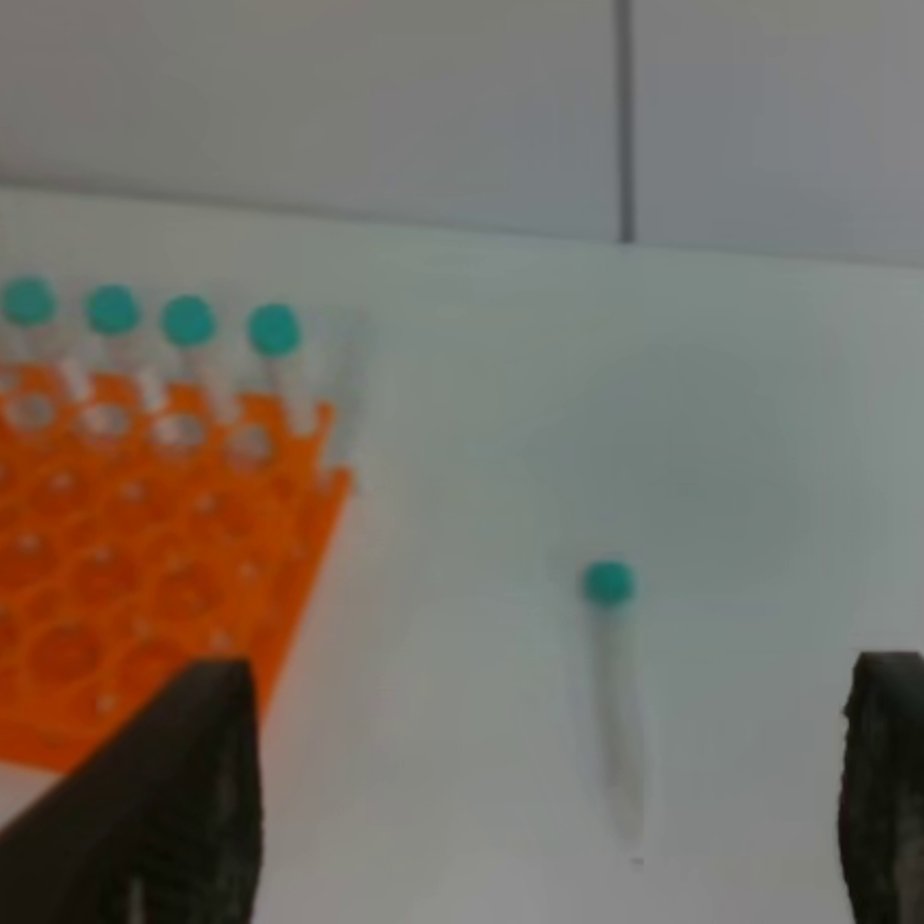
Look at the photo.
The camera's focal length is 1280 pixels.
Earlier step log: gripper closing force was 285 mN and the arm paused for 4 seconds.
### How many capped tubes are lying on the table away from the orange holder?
There is just one tube lying on its own.

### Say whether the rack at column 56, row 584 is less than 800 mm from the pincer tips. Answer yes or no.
yes

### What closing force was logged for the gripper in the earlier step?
285 mN

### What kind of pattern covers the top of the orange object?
Rows of round holes

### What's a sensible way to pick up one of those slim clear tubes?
Grip it gently, without squeezing hard

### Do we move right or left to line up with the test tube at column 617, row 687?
right

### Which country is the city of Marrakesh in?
Marrakesh is in Morocco.

